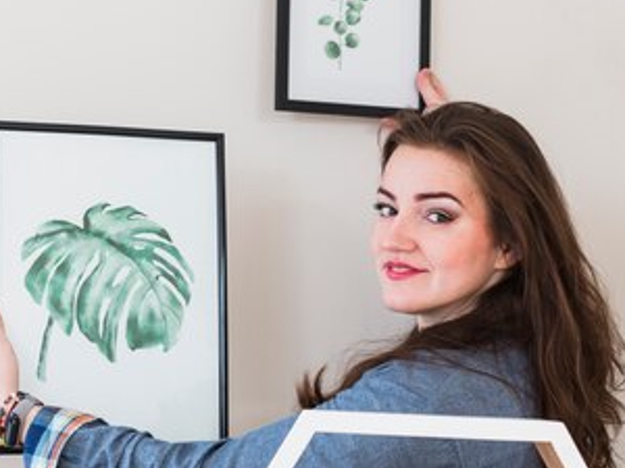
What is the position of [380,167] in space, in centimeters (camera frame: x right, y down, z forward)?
(9, -9, 178)

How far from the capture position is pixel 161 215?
1.52 meters

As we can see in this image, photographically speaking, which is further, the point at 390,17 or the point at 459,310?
the point at 390,17

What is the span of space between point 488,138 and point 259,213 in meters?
0.41

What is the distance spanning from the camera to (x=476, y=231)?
1385 millimetres

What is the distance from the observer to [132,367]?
149 centimetres

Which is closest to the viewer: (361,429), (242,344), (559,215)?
(361,429)

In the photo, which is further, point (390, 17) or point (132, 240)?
point (390, 17)

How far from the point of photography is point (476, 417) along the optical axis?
122cm

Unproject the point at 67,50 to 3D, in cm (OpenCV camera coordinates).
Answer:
(-30, -23, 163)

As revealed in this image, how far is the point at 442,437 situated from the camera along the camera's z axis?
120cm

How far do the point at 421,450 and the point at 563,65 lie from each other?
833 millimetres

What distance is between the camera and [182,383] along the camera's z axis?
151cm

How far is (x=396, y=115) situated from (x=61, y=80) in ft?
1.37

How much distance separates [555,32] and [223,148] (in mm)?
572

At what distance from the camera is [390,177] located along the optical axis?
145cm

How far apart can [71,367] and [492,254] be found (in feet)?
1.57

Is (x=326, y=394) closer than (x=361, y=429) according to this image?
No

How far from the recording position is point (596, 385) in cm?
139

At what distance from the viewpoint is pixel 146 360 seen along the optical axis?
4.90ft

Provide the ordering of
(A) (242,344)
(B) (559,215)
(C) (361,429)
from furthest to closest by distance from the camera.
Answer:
(A) (242,344) > (B) (559,215) > (C) (361,429)

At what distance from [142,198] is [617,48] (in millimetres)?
774

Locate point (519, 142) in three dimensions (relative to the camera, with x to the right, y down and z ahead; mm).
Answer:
(218, -96, 1417)
